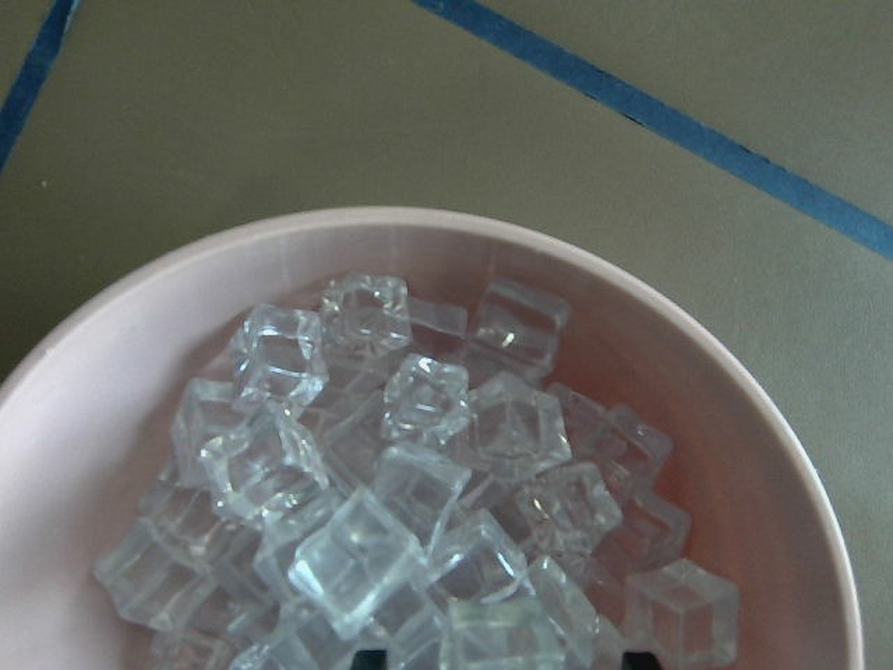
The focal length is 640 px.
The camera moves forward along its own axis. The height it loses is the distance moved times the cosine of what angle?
4°
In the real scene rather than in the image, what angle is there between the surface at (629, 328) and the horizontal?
77°
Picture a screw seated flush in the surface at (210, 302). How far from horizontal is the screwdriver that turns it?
10°
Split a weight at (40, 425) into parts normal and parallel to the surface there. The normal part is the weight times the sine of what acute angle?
13°
